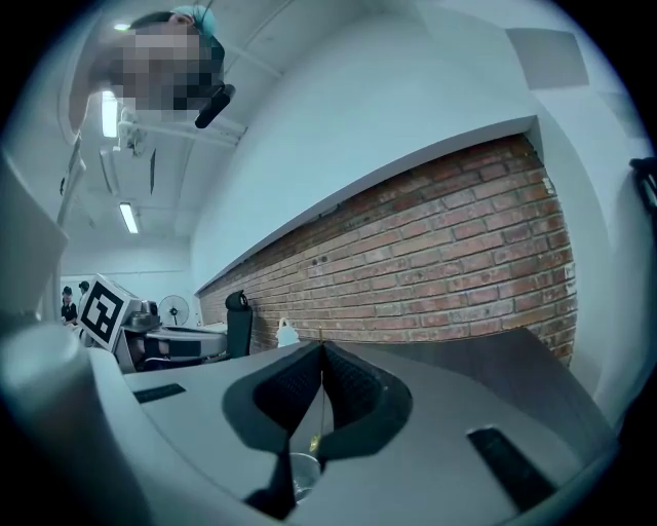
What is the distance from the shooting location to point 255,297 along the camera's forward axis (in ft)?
4.280

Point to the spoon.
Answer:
(314, 444)

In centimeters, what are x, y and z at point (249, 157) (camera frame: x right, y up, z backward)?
(-67.4, 93.7, -112.1)

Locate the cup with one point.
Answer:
(302, 474)

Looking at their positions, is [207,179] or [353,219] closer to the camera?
[353,219]

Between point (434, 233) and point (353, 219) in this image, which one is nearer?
point (434, 233)

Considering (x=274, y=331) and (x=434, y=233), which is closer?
(x=434, y=233)

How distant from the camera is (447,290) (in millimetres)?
473

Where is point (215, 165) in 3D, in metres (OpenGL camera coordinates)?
(-1.728, 1.525, -1.850)

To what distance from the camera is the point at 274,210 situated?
85.9 centimetres

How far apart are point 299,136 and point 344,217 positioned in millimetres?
561

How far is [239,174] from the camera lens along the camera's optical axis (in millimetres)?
1241

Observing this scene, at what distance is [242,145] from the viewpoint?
1.260m

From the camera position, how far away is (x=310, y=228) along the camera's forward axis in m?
0.869

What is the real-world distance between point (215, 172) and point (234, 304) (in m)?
2.175

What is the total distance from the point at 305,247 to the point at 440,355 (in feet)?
2.652

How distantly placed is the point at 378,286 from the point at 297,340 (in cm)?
39.1

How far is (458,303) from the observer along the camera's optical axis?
0.446 metres

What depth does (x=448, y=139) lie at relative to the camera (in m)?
0.336
